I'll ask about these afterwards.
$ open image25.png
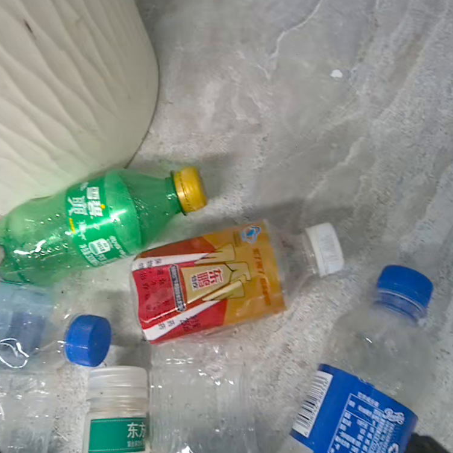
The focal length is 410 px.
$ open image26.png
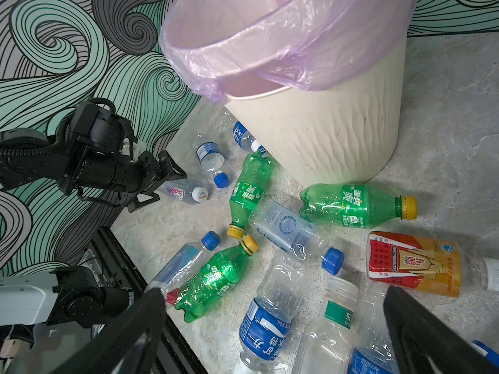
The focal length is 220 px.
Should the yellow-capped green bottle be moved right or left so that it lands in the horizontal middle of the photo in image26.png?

Left

